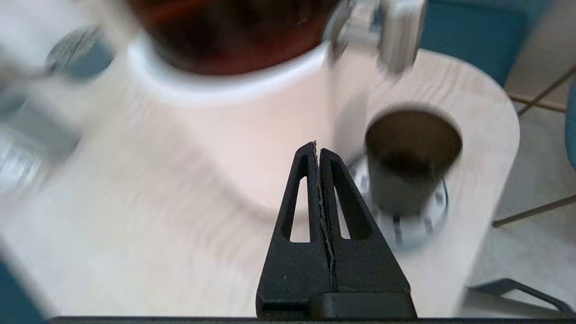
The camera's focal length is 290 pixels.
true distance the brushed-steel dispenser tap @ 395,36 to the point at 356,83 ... 94 mm
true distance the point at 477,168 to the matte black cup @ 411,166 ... 143 mm
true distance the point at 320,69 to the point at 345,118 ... 88 mm
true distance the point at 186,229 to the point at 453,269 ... 340 mm
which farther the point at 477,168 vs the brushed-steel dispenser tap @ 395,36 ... the point at 477,168
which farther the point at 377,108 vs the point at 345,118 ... the point at 377,108
